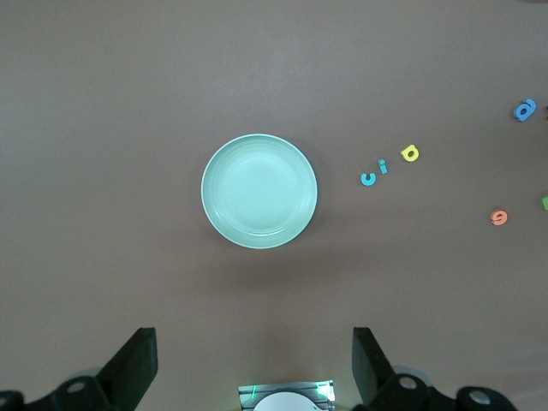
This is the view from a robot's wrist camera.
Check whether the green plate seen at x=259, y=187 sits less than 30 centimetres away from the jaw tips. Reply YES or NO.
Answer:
NO
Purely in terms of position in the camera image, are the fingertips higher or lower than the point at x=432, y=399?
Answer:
higher
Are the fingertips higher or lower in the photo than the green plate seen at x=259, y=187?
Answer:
lower
